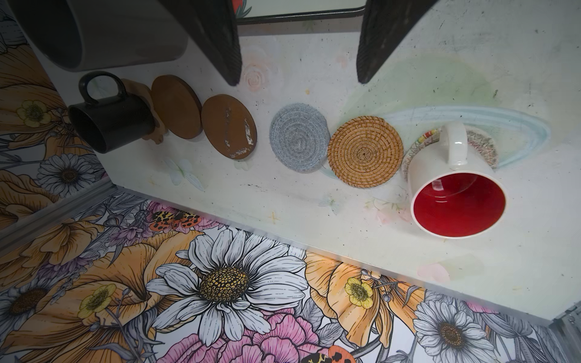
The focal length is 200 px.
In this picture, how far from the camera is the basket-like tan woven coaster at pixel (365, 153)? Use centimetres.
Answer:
About 30.5 centimeters from the camera.
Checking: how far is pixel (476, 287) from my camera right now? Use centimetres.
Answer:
Looks like 37.0 centimeters.
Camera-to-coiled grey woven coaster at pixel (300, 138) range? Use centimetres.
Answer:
Looks like 33.1 centimeters.
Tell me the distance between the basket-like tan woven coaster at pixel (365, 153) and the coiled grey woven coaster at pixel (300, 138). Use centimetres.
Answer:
Looks like 10.4 centimeters.
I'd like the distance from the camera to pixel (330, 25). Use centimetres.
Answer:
I'd estimate 24.4 centimeters.
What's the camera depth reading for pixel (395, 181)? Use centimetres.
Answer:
Roughly 31.9 centimeters from the viewpoint.
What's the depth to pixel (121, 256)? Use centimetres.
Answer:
Roughly 50.4 centimeters from the viewpoint.
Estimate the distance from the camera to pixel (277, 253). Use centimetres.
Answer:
51.0 centimeters, roughly.
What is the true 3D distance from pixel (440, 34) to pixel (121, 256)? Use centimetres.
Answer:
Best guess: 72.3 centimeters.
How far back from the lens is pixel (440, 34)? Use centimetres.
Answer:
Looks like 21.5 centimeters.
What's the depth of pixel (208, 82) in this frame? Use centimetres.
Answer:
34.2 centimeters.
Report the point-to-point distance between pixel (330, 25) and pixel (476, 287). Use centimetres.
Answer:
The distance is about 47.0 centimeters.
